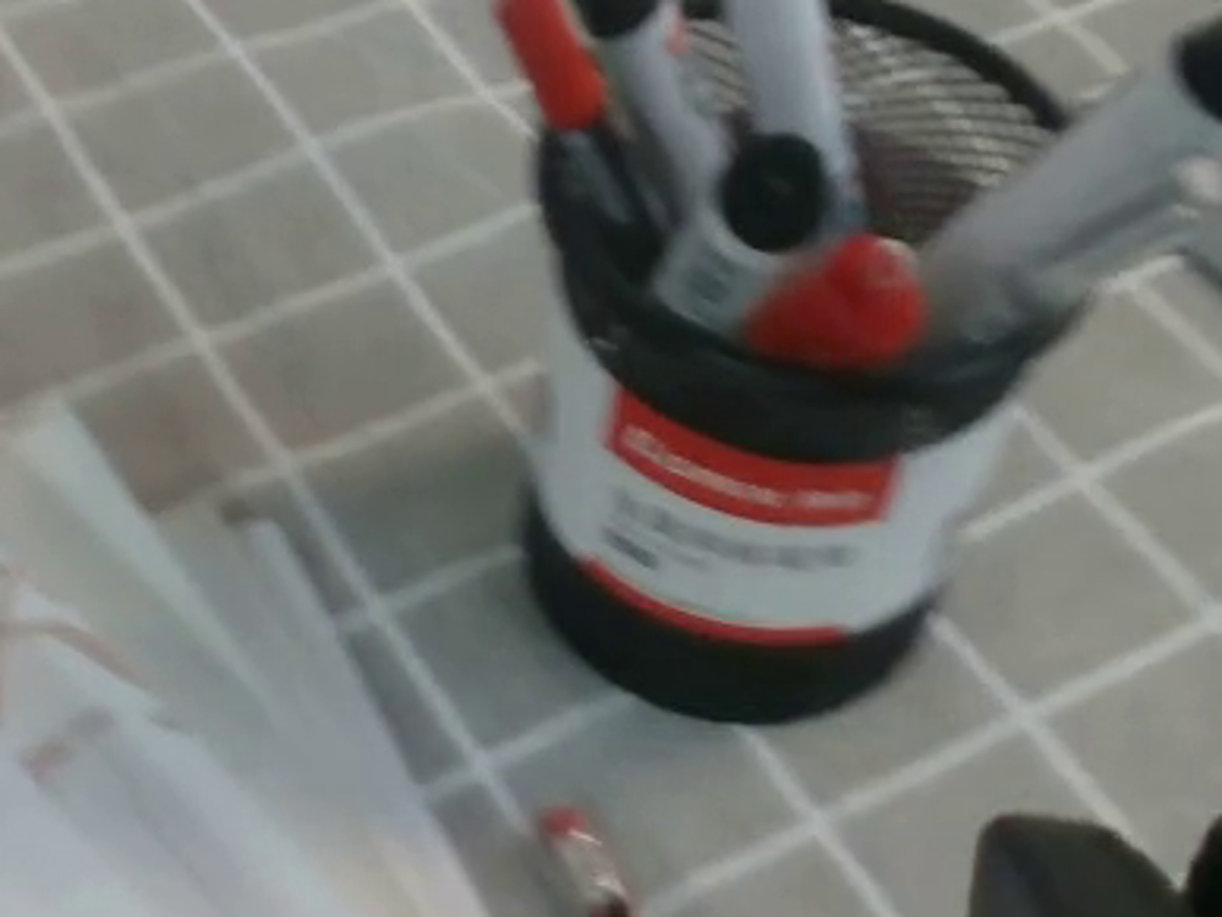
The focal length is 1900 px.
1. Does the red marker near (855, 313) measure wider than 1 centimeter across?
Yes
